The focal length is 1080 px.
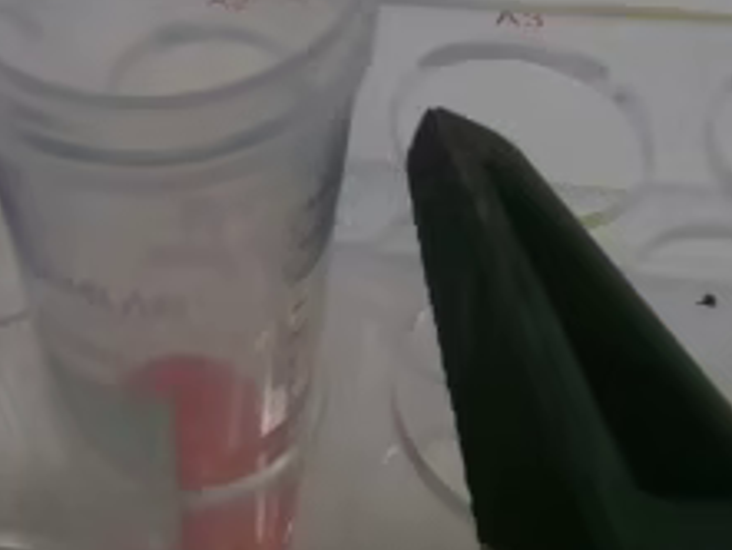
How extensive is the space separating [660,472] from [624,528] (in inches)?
0.41

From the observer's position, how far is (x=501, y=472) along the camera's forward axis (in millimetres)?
108

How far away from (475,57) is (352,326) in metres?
0.077

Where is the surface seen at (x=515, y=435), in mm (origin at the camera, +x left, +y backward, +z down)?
(-13, -105, 14)

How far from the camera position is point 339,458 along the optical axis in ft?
0.598

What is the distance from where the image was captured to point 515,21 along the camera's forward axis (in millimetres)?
250

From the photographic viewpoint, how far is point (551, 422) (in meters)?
0.100

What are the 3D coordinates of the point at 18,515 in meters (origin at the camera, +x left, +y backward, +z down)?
(0.056, -0.171, 0.040)

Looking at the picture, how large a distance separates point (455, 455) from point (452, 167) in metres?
0.073

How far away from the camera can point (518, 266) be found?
0.369 feet

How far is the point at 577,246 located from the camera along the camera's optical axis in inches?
4.50

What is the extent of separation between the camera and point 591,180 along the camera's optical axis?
8.96 inches

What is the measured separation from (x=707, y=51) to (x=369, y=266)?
0.317ft

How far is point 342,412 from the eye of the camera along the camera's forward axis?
0.187 meters

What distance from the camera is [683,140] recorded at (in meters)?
0.236

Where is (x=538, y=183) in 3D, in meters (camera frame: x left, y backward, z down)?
(-0.017, -0.122, -0.010)
